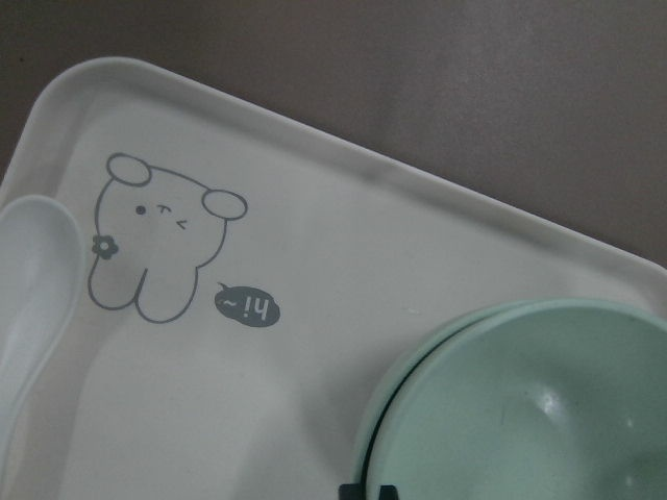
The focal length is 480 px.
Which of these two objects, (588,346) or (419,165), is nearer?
(588,346)

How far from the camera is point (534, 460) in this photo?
0.646 feet

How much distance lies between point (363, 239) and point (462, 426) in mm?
87

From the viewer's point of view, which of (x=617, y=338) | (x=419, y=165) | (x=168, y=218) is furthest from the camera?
(x=419, y=165)

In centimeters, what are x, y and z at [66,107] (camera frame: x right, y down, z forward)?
(-10.6, -5.8, 19.2)

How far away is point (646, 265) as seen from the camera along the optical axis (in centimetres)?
22.9

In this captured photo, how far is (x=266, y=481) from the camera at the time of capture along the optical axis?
0.206 metres

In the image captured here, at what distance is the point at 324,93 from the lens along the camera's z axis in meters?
0.216

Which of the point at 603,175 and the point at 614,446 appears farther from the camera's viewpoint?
the point at 603,175

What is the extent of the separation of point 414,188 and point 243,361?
0.107 meters

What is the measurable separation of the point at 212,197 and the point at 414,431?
4.90 inches

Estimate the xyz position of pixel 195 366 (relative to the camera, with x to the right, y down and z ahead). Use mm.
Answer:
(-58, 47, 203)

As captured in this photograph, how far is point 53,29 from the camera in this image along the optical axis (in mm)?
198

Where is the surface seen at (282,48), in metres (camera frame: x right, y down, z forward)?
(-0.022, -0.090, 0.213)

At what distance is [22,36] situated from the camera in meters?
0.196

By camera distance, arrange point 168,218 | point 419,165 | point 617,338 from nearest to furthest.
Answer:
1. point 617,338
2. point 168,218
3. point 419,165

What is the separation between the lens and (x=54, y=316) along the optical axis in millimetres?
182

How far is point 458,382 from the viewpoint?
0.186m

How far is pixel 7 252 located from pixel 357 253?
0.135 m

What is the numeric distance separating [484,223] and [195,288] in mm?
132

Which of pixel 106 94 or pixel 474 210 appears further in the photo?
pixel 474 210

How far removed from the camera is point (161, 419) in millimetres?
200

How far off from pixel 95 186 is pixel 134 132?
0.027 meters
